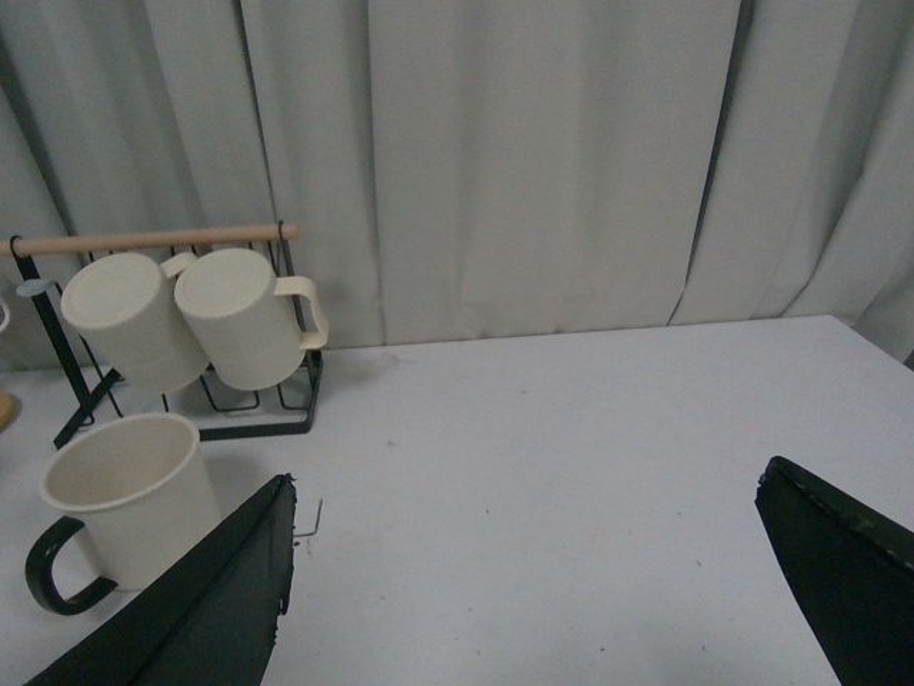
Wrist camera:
What's the depth of the cup near column 150, row 529 in this frame?
13.7 inches

how much left or right till im lined up with the cup near column 150, row 529
7.8 inches left

